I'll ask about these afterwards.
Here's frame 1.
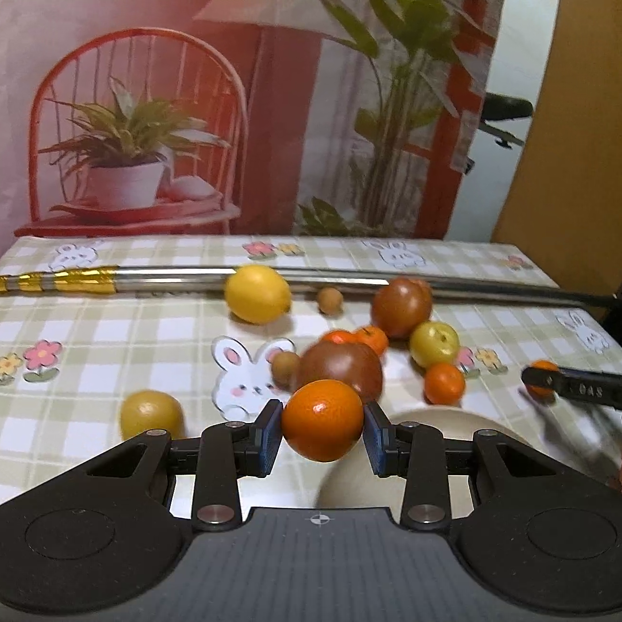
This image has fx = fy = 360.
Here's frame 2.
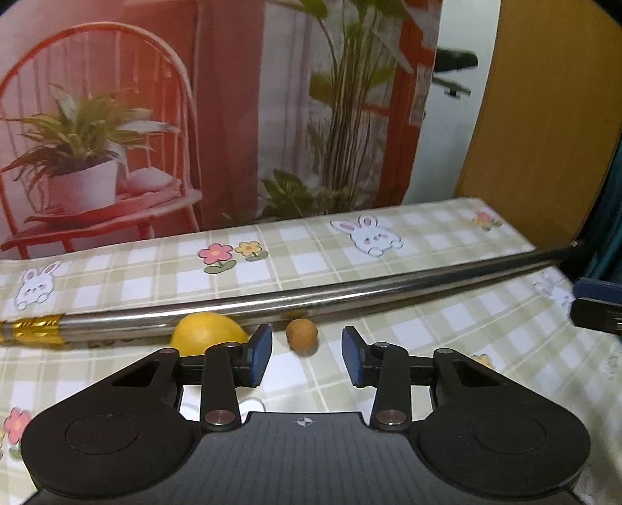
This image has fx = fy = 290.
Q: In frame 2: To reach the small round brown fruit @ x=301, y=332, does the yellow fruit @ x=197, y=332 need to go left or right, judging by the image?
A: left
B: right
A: B
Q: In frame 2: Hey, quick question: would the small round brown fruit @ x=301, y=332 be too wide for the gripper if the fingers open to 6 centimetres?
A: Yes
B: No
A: B
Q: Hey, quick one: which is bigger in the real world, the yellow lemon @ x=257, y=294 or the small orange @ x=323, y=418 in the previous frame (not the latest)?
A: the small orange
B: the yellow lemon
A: B
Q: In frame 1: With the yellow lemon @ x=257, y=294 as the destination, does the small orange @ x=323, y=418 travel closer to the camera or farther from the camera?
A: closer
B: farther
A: B
